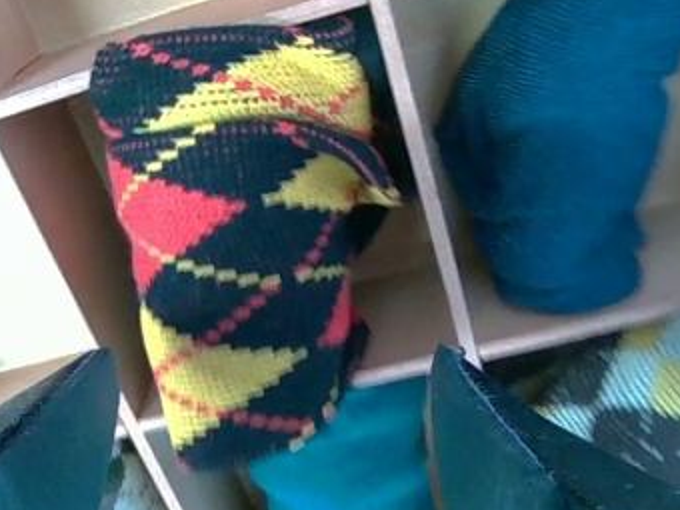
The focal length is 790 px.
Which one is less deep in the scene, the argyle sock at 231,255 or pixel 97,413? pixel 97,413
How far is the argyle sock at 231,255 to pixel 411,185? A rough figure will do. 5 centimeters
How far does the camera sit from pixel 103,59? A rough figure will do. 15 centimeters
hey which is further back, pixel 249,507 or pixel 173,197 pixel 249,507
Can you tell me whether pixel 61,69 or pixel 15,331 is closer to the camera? pixel 61,69
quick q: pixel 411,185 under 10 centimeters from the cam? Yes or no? no
